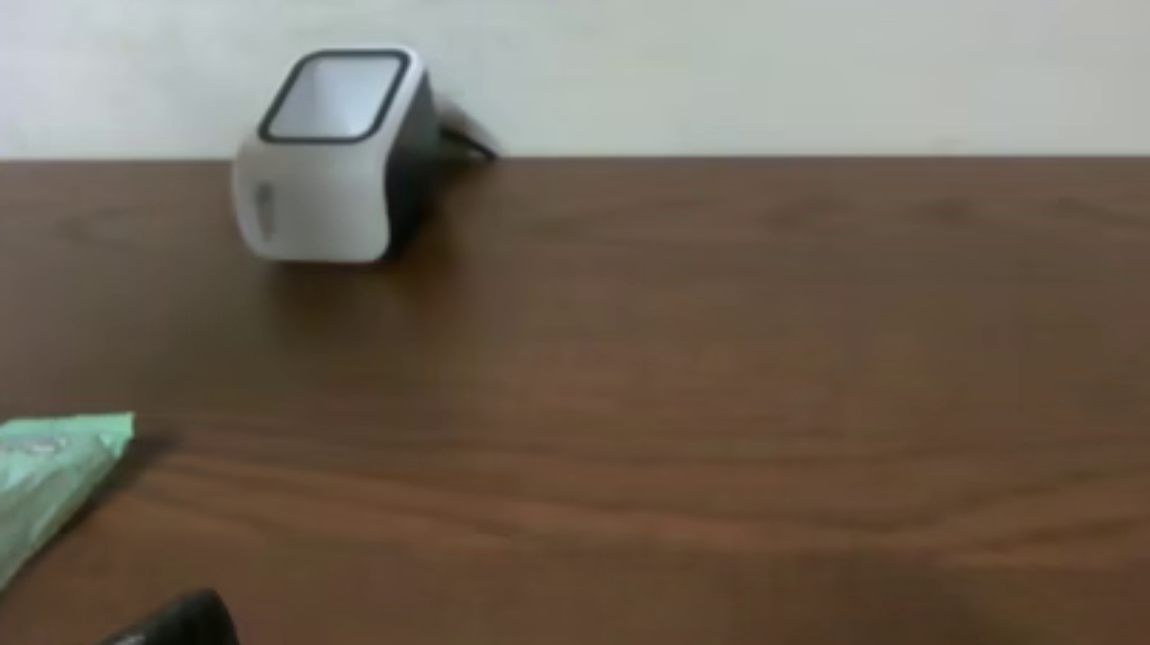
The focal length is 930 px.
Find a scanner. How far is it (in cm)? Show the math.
Position in the image: (338, 155)
Edges: (252, 249), (430, 76)
Apparent size = √((430 − 252)² + (249 − 76)²) = 248 px
Actual size ≈ 13.5 cm
Distance from the camera = focal length × actual size / apparent size = 930 × 13.5 / 248 = 50.6 cm
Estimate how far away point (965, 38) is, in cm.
54.4
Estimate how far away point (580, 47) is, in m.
0.570
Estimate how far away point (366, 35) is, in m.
0.580
